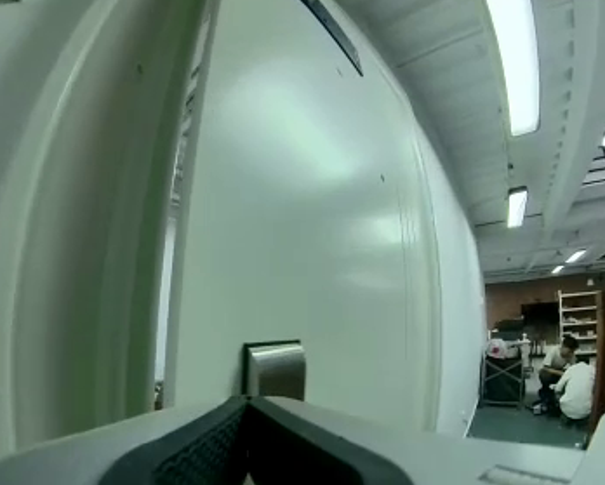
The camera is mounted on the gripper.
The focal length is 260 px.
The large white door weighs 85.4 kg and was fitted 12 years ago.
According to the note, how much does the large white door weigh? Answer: 85.4 kg
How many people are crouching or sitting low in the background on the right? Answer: Two people
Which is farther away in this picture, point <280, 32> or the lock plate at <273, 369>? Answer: point <280, 32>
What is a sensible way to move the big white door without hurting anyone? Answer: Swing it slowly and keep fingers clear of the gap along its edge.
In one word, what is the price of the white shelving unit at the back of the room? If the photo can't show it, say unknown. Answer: Unknown
